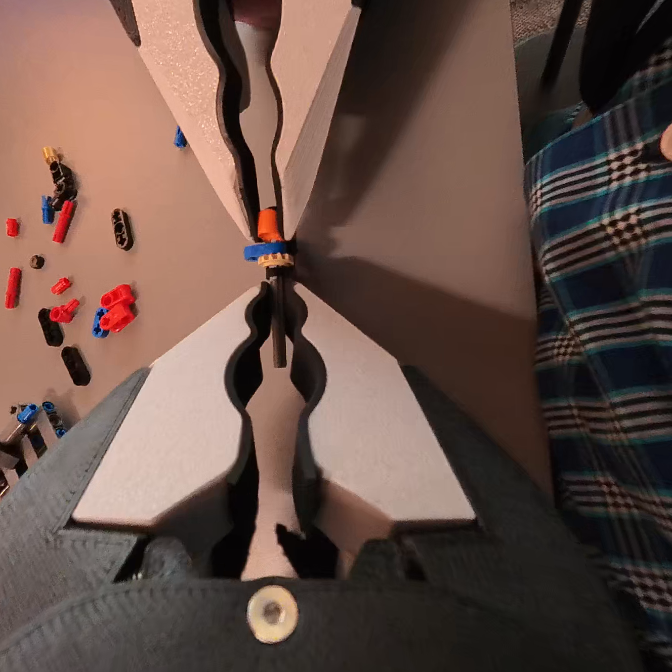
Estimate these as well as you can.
Depth of the tan gear located at (275, 261) minus depth of point (473, 425) in millimetres? Digits only.
Answer: 50
Do you think the orange connector located at (267, 223) or point (370, 76) is closer to the camera?
Answer: orange connector located at (267, 223)
Tell which is farther away: point (83, 86) or the dark axle located at (277, 332).
Answer: point (83, 86)
Point (626, 39) vs point (112, 219): is the first one farther from the camera? (yes/no)
Answer: No
Point (34, 341) and point (665, 391): which is further from the camera?
Answer: point (34, 341)
Determine the distance from the dark axle located at (277, 332) to the orange connector located at (267, 223). (Unit: millimetres) Digits only.
Answer: 36
